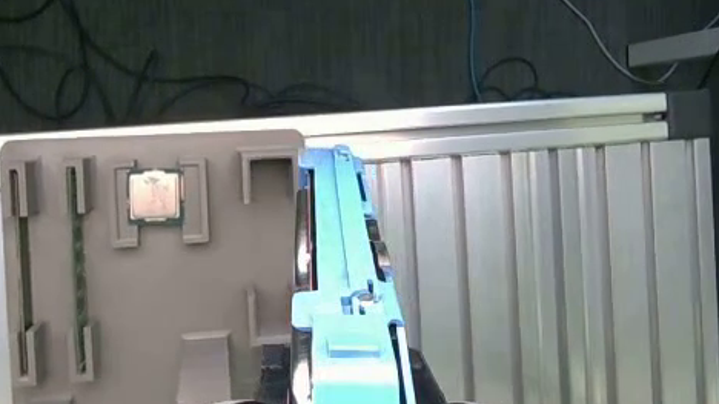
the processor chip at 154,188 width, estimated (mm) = 35
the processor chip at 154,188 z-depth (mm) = 411
